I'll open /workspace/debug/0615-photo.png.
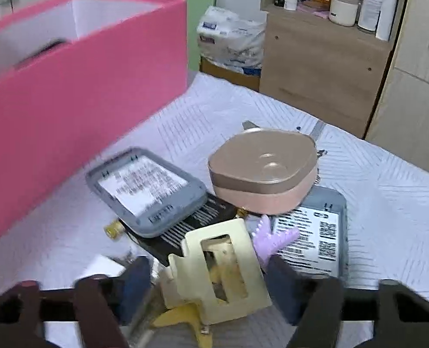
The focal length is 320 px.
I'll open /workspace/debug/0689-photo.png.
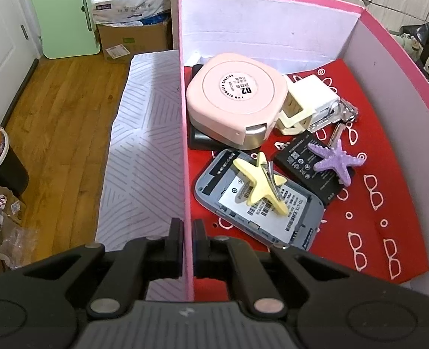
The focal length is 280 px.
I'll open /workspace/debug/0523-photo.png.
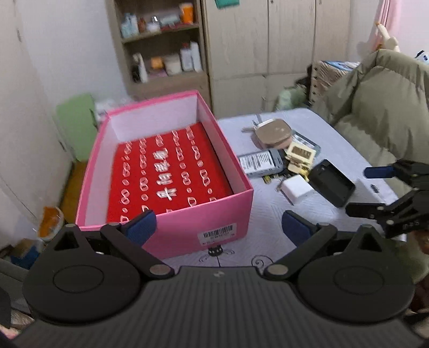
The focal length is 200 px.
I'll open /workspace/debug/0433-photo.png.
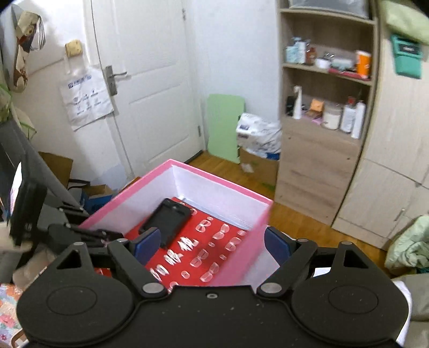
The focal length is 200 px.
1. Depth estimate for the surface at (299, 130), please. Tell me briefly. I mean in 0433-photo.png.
The camera is 98 centimeters from the surface at (299, 130).
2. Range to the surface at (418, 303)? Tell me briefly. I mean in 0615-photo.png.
It's roughly 7 centimeters from the lens.
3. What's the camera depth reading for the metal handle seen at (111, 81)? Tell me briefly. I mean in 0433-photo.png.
I'd estimate 101 centimeters.
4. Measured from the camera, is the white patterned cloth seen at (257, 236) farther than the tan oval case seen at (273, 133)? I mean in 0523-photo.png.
No.
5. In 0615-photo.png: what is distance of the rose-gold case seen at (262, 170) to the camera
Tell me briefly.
That's 22 centimeters.
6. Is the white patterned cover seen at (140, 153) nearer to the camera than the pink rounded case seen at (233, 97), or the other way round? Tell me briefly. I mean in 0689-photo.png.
Going with the pink rounded case.
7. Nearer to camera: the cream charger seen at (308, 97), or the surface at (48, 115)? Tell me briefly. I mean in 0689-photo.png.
Closer: the cream charger seen at (308, 97)
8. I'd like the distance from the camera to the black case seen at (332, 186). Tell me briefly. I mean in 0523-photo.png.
The depth is 31 centimeters.
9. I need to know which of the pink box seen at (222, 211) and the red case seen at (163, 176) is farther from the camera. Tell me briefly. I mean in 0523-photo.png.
The farther one is the red case.
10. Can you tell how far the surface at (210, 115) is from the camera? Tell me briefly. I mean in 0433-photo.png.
172 centimeters or so.
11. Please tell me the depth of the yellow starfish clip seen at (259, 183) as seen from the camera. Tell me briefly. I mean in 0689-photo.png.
It's roughly 20 centimeters from the lens.
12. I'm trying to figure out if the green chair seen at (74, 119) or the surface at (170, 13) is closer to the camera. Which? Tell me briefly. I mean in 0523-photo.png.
It's the surface at (170, 13).
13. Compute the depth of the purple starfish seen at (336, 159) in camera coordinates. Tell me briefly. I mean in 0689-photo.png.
Maybe 23 centimeters.
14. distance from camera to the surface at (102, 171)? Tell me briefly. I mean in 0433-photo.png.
The depth is 121 centimeters.
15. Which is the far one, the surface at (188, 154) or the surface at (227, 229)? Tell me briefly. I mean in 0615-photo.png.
I think the surface at (188, 154).
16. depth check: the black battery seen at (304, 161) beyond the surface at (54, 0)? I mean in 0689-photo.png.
No.
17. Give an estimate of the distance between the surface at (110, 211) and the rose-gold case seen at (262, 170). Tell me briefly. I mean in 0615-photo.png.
approx 12 centimeters
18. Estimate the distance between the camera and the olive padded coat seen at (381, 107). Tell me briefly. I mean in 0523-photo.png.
It's roughly 37 centimeters from the lens.
